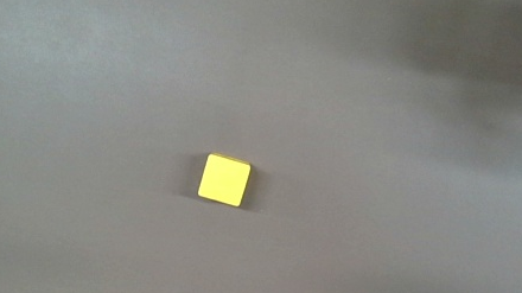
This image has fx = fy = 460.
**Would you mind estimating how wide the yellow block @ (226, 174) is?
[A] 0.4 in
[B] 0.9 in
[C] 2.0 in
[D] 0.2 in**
[C] 2.0 in

